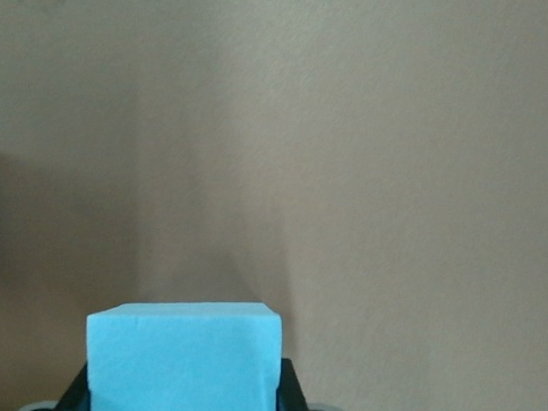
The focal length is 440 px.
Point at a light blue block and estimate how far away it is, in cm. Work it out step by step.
Location: (185, 374)
Edge pixels: (92, 399), (275, 399)
Size in pixels = 275 - 92 = 183 px
Physical size: about 5.6 cm
Depth = focal length * physical size / size in pixels = 440 * 5.6 / 183 = 13.5 cm
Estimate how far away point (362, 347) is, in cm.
18.7
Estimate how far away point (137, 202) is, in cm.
19.5
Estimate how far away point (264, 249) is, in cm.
19.1
